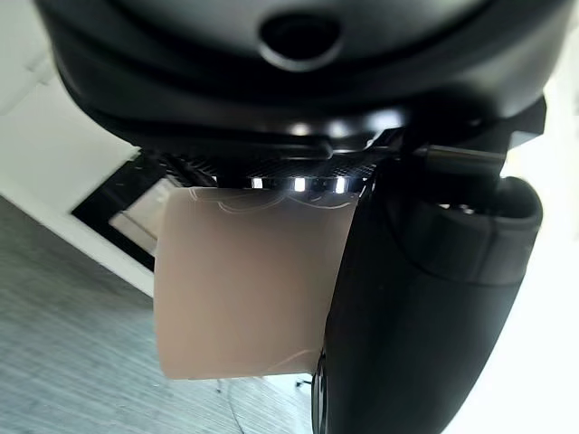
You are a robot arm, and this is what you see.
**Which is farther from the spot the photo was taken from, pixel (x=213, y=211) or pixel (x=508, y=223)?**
Pixel (x=213, y=211)

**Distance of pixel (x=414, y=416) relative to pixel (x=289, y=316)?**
Approx. 41 mm

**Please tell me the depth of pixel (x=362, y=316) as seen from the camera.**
Approx. 67 mm

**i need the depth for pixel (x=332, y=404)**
Approx. 80 mm

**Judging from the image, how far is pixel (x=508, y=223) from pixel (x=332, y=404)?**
Approx. 66 mm

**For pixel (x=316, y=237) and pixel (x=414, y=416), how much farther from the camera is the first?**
Approx. 24 mm

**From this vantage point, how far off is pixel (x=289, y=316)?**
Approx. 86 mm

